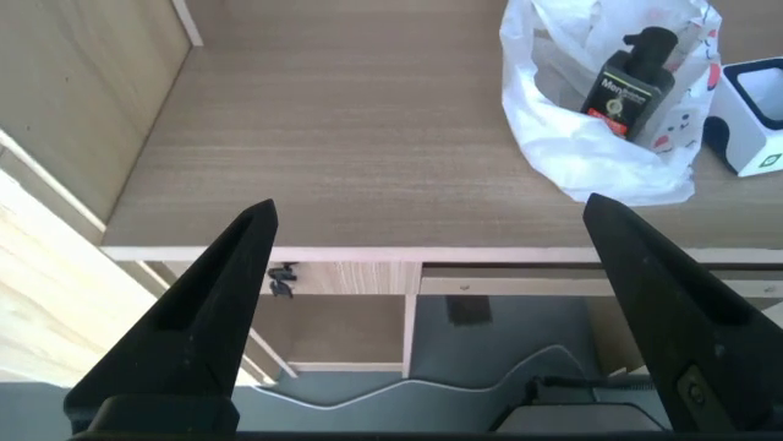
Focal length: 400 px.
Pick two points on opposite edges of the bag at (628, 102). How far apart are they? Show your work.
Actual span ≈ 22.0 cm
Opposite edges: (503, 102), (710, 102)
Apparent span = 710 - 503 = 207 px
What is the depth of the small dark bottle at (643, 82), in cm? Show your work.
Actual span ≈ 6.2 cm
Opposite edges: (609, 60), (665, 97)
Apparent span = √((665 - 609)² + (97 - 60)²) = 67 px
Distance from the camera = focal length · actual span / apparent span = 400 · 6.2 / 67 = 37.0 cm
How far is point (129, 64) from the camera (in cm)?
43.1
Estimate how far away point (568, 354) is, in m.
1.046
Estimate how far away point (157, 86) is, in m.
0.483
